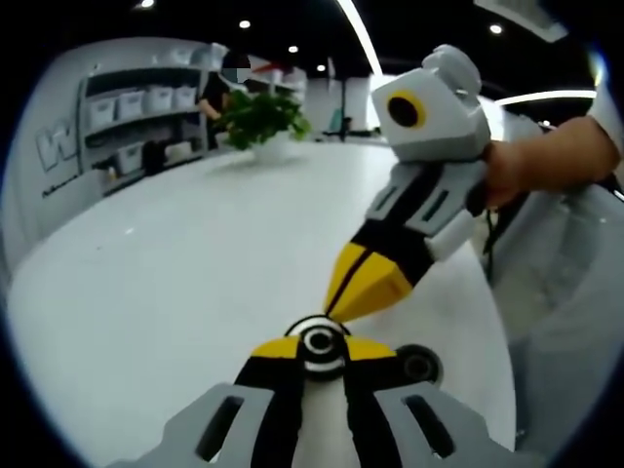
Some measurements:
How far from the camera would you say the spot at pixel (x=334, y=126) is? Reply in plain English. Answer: From the viewpoint of this photo, the spot at pixel (x=334, y=126) is 1.838 m away.
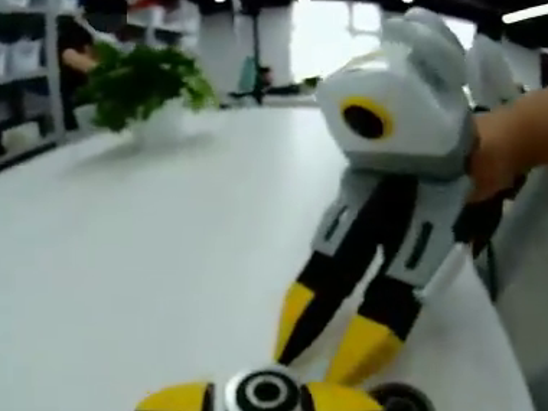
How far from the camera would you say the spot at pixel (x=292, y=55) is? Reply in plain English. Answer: From the viewpoint of this photo, the spot at pixel (x=292, y=55) is 4.845 m away.
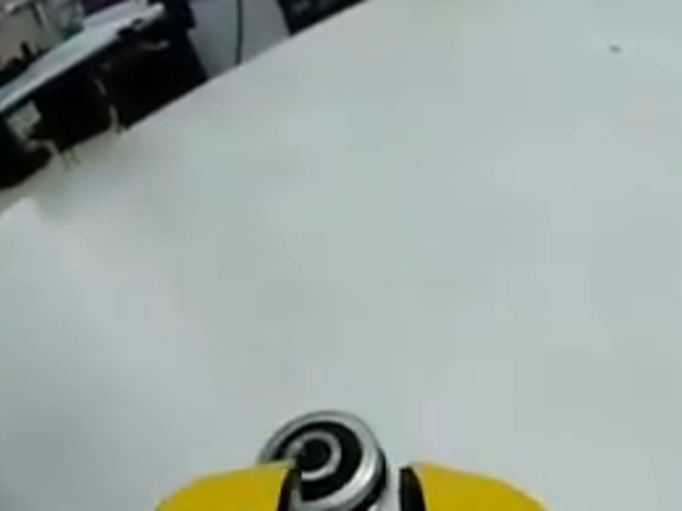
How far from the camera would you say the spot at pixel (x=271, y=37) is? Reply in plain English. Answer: From the viewpoint of this photo, the spot at pixel (x=271, y=37) is 2.093 m away.
